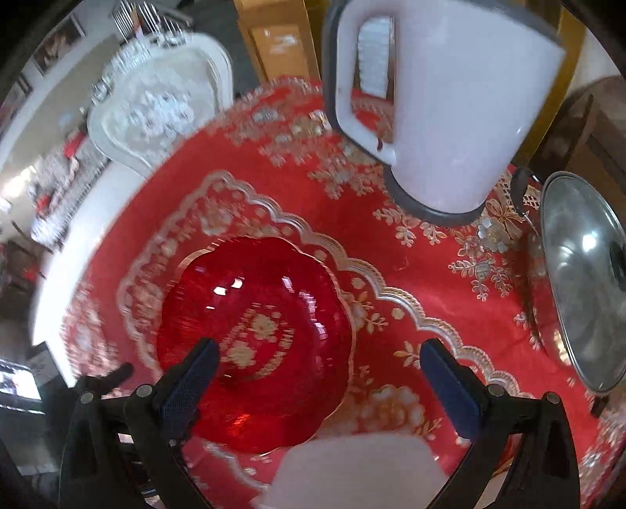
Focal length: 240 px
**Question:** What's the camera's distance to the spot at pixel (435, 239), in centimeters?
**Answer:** ~23.3 cm

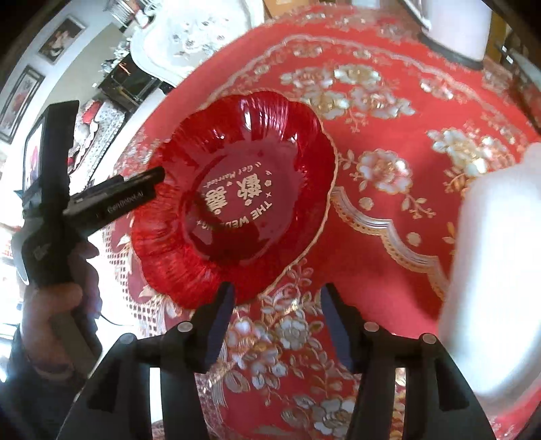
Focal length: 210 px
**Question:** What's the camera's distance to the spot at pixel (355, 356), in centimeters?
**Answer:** ~6.5 cm

